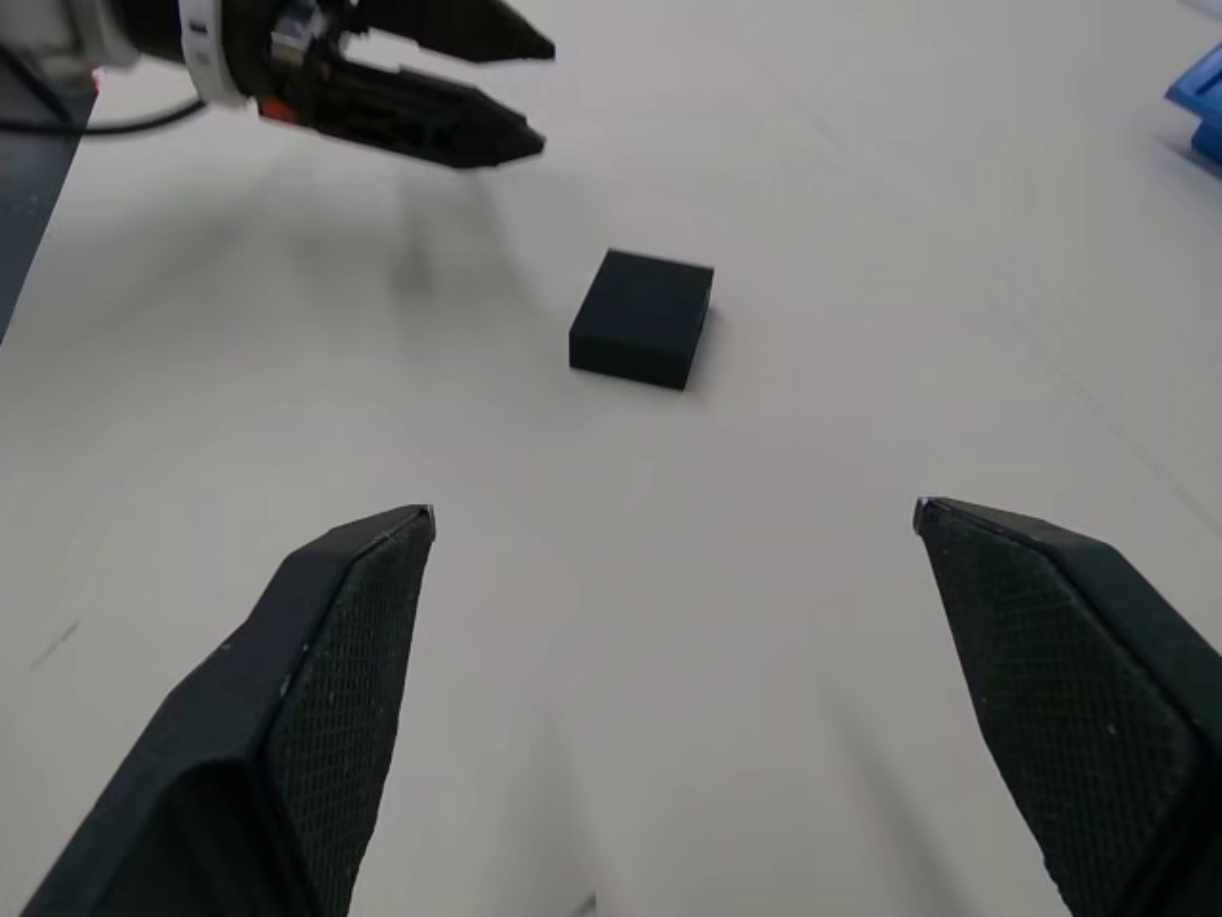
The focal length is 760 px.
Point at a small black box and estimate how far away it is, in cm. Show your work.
Position in the image: (642, 314)
Edge pixels: (584, 306), (700, 330)
Span in pixels = sqrt((700 - 584)^2 + (330 - 306)^2) = 118 px
Physical span: about 4.4 cm
Depth = focal length * physical span / span in pixels = 760 * 4.4 / 118 = 28.3 cm
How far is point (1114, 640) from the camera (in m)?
0.065
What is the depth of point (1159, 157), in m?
0.426
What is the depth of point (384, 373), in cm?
28.2
